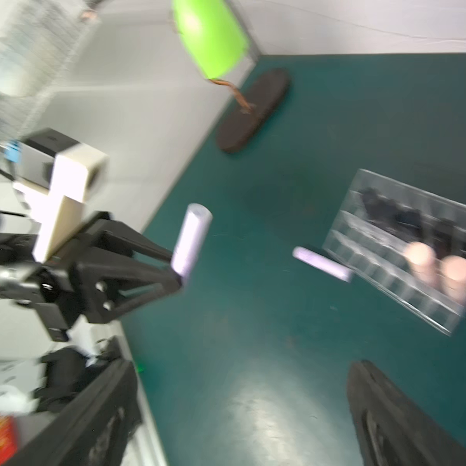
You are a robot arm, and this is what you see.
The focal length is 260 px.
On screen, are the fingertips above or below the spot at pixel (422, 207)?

Below.

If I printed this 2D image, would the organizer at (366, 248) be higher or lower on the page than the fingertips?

Higher.

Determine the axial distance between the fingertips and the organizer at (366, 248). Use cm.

24.4 centimetres.

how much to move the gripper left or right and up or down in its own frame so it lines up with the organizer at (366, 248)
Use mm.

Right: 173 millimetres, down: 94 millimetres.

